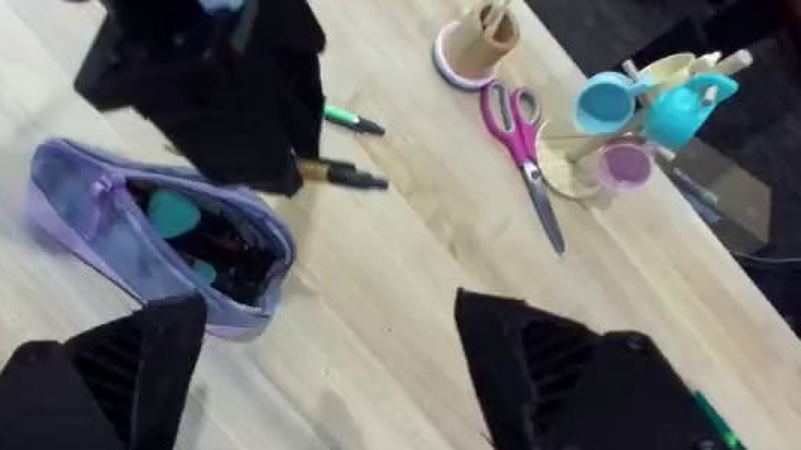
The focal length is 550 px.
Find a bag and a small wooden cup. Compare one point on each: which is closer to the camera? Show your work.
Bag: pixel (164, 248), depth ≈ 38.5 cm
Small wooden cup: pixel (474, 47), depth ≈ 57.1 cm
Compare the depths: 38.5 < 57.1
Closer: bag
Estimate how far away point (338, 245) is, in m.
0.533
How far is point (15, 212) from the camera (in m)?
0.451
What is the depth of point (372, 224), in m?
0.550
